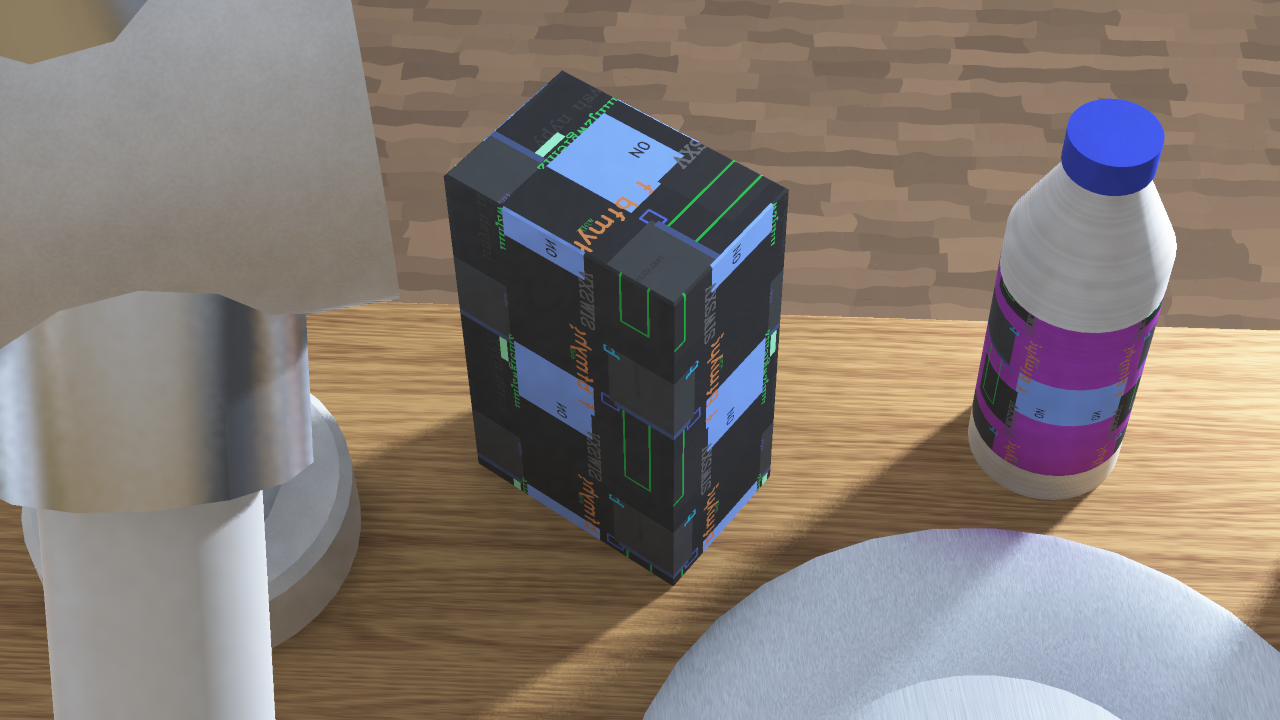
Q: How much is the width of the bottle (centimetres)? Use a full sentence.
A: The real width of the bottle is roughly 5.4 centimeters.
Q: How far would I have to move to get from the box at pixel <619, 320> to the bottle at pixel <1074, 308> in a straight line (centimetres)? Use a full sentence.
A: distance from the box at pixel <619, 320> to the bottle at pixel <1074, 308> is roughly 15.1 centimeters
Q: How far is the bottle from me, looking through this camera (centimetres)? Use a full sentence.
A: From where the picture was taken, the bottle is about 66.9 centimeters away.
